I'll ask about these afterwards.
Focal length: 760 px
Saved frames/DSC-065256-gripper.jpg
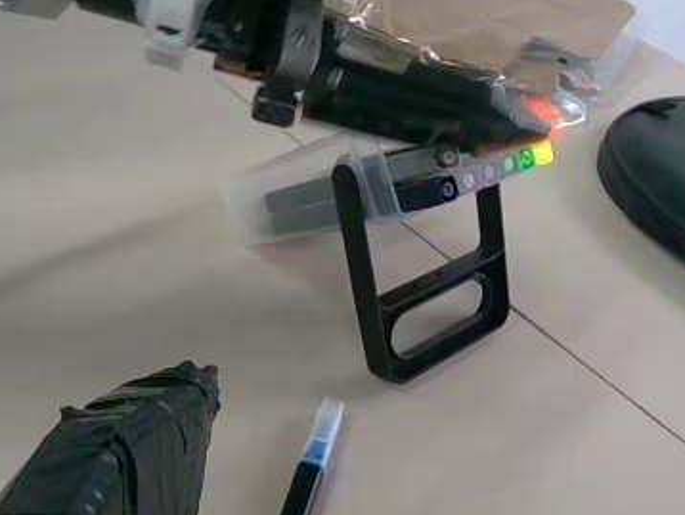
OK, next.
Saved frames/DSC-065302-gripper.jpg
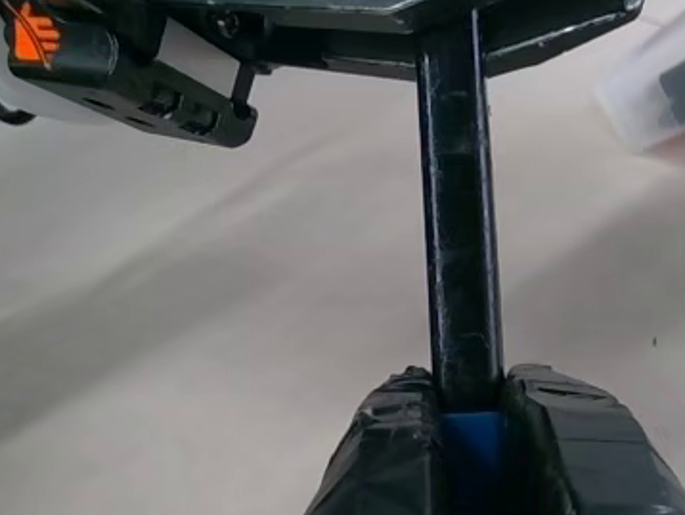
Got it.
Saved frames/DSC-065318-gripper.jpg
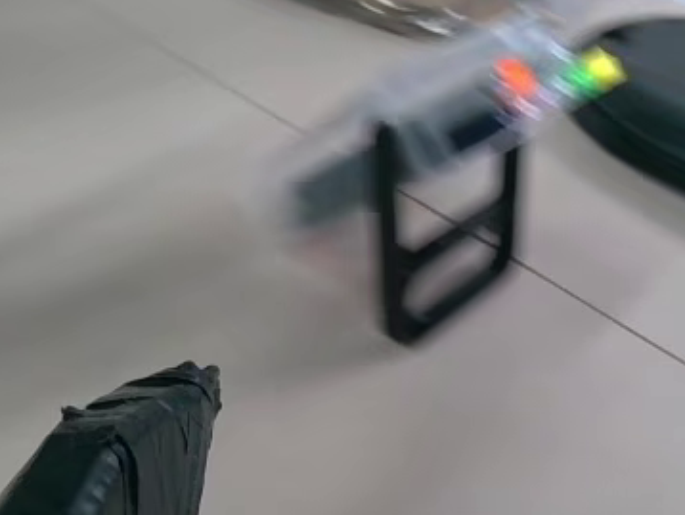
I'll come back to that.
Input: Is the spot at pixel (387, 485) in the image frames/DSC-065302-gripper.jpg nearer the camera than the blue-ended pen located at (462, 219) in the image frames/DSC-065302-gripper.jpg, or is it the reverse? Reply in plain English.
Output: For the spot at pixel (387, 485) in the image frames/DSC-065302-gripper.jpg versus the blue-ended pen located at (462, 219) in the image frames/DSC-065302-gripper.jpg, closer to the camera is the spot at pixel (387, 485) in the image frames/DSC-065302-gripper.jpg.
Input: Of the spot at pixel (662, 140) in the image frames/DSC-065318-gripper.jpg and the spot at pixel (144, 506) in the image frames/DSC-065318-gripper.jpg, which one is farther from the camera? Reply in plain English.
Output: Looking at the spot at pixel (144, 506) in the image frames/DSC-065318-gripper.jpg and the spot at pixel (662, 140) in the image frames/DSC-065318-gripper.jpg, the one further back is the spot at pixel (662, 140) in the image frames/DSC-065318-gripper.jpg.
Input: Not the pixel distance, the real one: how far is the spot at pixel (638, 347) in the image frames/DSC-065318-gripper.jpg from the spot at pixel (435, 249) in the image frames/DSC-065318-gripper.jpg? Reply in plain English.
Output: The 3D distance between the spot at pixel (638, 347) in the image frames/DSC-065318-gripper.jpg and the spot at pixel (435, 249) in the image frames/DSC-065318-gripper.jpg comes to 83 millimetres.
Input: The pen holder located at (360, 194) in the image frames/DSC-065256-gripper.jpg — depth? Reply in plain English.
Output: Measured from the camera, the pen holder located at (360, 194) in the image frames/DSC-065256-gripper.jpg is 241 millimetres away.
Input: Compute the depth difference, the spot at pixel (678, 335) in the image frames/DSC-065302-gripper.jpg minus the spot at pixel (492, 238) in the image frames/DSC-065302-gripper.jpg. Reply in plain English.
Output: Relative to the camera, the spot at pixel (678, 335) in the image frames/DSC-065302-gripper.jpg is deeper than the spot at pixel (492, 238) in the image frames/DSC-065302-gripper.jpg by 101 millimetres.
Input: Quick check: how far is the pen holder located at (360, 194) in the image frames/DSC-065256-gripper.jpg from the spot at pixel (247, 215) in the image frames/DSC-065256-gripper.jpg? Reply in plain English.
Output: distance from the pen holder located at (360, 194) in the image frames/DSC-065256-gripper.jpg to the spot at pixel (247, 215) in the image frames/DSC-065256-gripper.jpg is roughly 91 millimetres
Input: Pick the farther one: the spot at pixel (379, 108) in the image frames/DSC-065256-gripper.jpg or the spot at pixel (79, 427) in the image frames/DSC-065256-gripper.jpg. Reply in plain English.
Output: Depth comparison of the spot at pixel (379, 108) in the image frames/DSC-065256-gripper.jpg and the spot at pixel (79, 427) in the image frames/DSC-065256-gripper.jpg: the farther is the spot at pixel (379, 108) in the image frames/DSC-065256-gripper.jpg.
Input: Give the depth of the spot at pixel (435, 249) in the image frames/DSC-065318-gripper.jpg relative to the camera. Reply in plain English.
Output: The picture puts the spot at pixel (435, 249) in the image frames/DSC-065318-gripper.jpg at a depth of 265 millimetres.
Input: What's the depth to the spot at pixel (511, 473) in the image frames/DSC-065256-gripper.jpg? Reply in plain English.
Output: The distance from the camera to the spot at pixel (511, 473) in the image frames/DSC-065256-gripper.jpg comes out to 250 millimetres.
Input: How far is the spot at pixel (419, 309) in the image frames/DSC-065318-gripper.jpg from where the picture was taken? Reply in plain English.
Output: The distance from the camera to the spot at pixel (419, 309) in the image frames/DSC-065318-gripper.jpg comes out to 271 millimetres.
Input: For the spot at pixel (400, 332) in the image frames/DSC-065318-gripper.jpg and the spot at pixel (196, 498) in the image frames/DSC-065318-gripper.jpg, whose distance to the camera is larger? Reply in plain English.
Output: Looking at the spot at pixel (400, 332) in the image frames/DSC-065318-gripper.jpg and the spot at pixel (196, 498) in the image frames/DSC-065318-gripper.jpg, the one further back is the spot at pixel (400, 332) in the image frames/DSC-065318-gripper.jpg.
